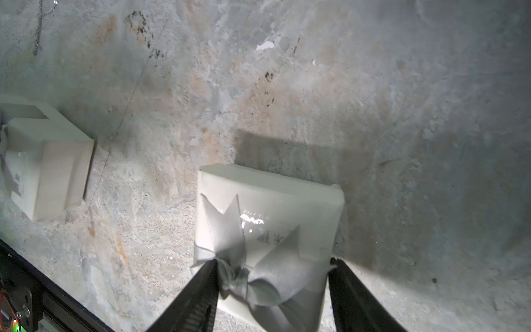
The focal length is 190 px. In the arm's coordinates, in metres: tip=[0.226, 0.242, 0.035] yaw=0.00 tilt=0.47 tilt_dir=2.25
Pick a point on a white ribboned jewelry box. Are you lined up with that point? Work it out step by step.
White ribboned jewelry box: at (283, 203)
Going straight down, the gripper lands at: (271, 270)
Gap right in the image ≈ 0.007 m
Gap up in the image ≈ 0.035 m
Image right, in the arm's axes = (cos(yaw), sin(yaw)) = (cos(0.00), sin(0.00)) = (1.000, 0.000)
Image up, in the arm's axes = (-sin(yaw), cos(yaw)) = (0.000, 1.000)
Move = gap right × image right + gap up × image up = 0.007 × (1.000, 0.000) + 0.035 × (0.000, 1.000) = (0.007, 0.035) m
Goal = tip + move = (0.226, 0.242) + (0.007, 0.035) = (0.233, 0.277) m
Distance to move = √(0.007² + 0.035²) = 0.036 m
Lined up (within 0.02 m)? 0.036 ≥ 0.02, so no
